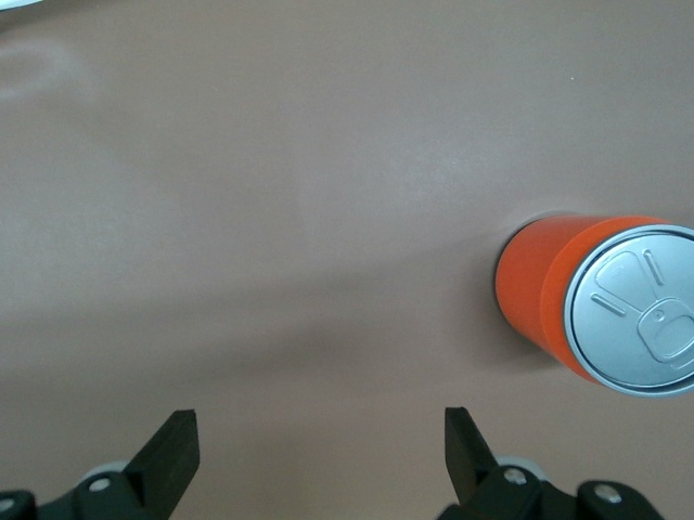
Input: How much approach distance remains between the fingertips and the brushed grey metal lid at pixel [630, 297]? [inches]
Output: approx. 9.0 in
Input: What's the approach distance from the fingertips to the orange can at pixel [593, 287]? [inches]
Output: approx. 9.0 in
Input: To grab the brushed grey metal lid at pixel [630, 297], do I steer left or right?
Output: right
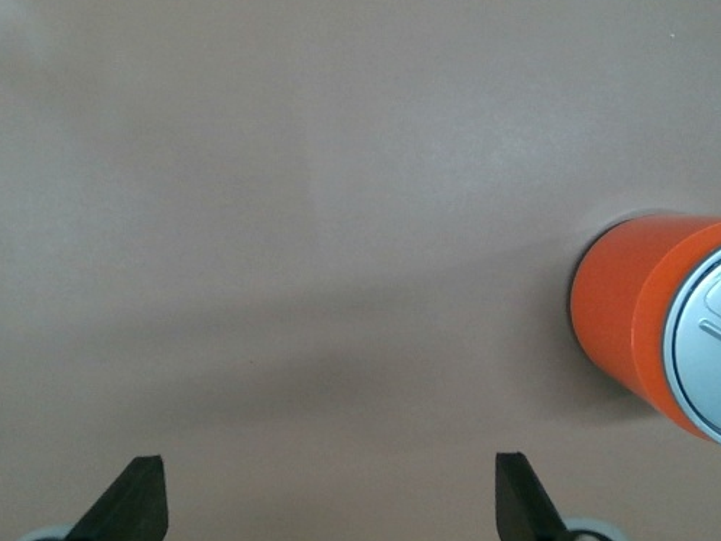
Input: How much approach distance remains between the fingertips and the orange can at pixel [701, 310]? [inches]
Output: approx. 9.1 in
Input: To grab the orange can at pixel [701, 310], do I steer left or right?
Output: right
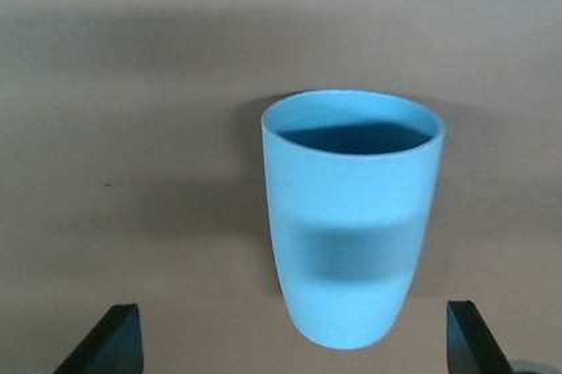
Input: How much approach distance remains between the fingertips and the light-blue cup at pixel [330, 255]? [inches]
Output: approx. 2.2 in
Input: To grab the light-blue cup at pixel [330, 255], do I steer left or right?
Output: right
